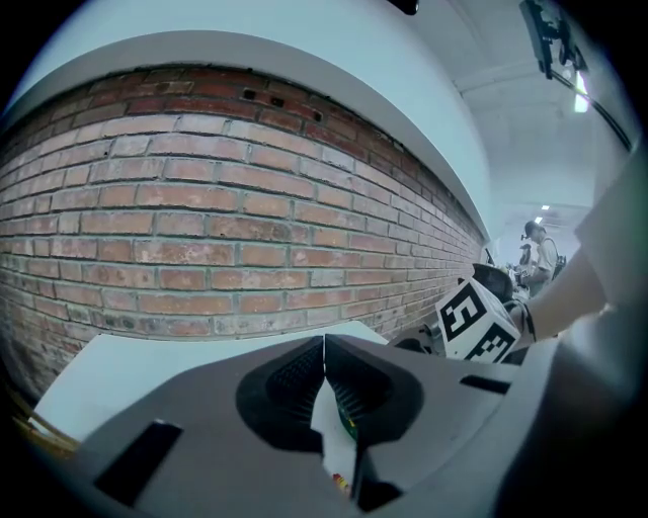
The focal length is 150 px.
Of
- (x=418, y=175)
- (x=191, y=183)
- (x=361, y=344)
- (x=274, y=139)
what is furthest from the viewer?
(x=418, y=175)

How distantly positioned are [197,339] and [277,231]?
336 mm

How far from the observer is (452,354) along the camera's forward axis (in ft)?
0.35

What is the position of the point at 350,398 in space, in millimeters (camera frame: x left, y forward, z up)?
(-17, 70, -81)

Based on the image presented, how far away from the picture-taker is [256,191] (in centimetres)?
31.6

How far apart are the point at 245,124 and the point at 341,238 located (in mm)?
392

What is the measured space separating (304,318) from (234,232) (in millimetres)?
294

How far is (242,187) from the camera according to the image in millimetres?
300

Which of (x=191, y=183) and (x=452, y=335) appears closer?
(x=452, y=335)

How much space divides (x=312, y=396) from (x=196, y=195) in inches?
15.14

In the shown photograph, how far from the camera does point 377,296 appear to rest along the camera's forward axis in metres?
0.57

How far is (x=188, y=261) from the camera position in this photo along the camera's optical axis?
26.8 cm

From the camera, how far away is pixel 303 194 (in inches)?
14.56

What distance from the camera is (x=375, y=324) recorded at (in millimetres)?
593

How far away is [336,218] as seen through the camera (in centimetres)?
42.7

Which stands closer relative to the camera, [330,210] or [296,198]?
[296,198]

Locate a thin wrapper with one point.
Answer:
[346, 422]

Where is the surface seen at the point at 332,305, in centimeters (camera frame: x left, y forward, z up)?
(-3.2, 46.7, -14.2)
